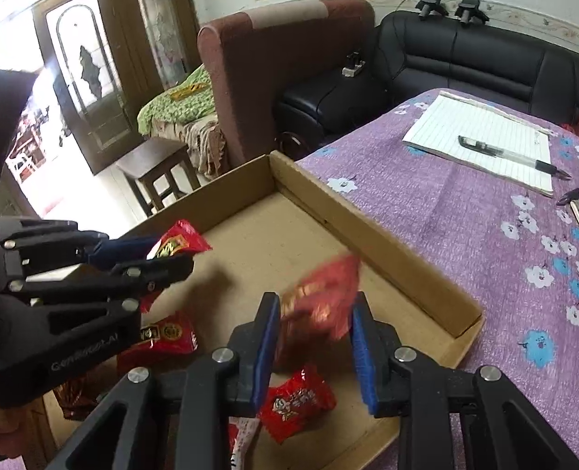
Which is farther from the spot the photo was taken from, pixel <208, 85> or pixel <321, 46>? pixel <208, 85>
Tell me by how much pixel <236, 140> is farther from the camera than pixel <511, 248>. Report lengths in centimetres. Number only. 103.1
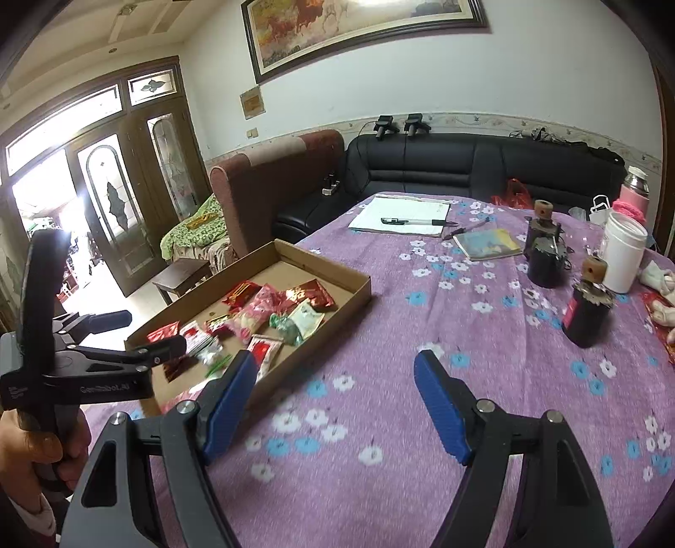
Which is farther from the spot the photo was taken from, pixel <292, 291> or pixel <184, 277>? pixel <184, 277>
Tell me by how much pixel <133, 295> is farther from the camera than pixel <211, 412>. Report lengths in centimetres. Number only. 215.2
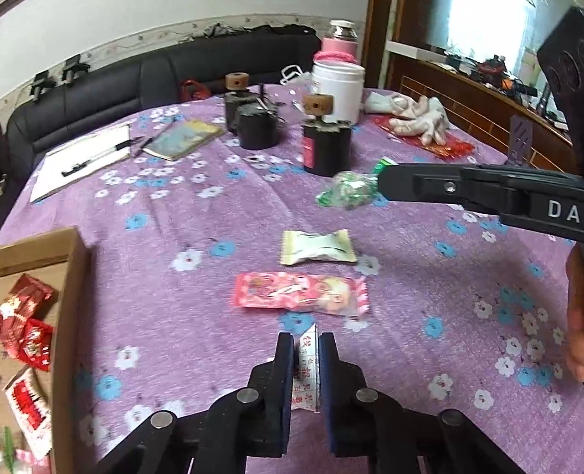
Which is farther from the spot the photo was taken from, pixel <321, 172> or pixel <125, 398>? pixel <321, 172>
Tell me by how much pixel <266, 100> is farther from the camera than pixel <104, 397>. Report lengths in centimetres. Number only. 23.3
